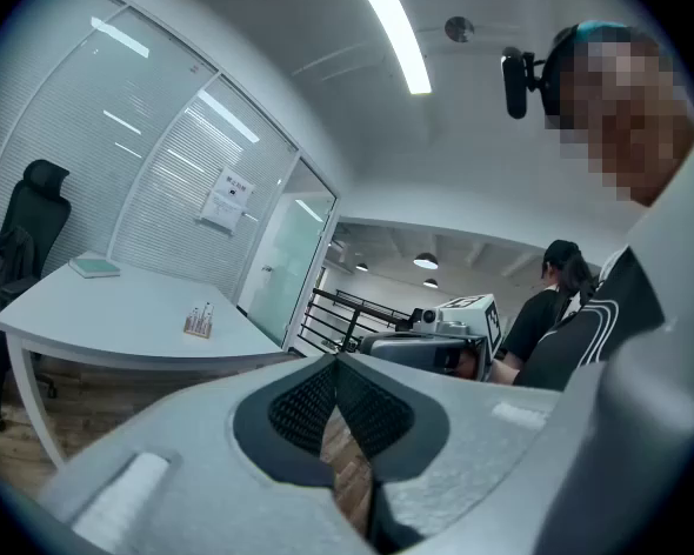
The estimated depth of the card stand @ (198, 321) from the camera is 0.6 meters.
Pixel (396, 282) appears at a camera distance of 6.0 meters.
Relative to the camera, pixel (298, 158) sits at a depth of 1.7 meters.
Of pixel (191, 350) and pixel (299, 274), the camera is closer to pixel (191, 350).
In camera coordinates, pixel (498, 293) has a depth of 4.6 meters.
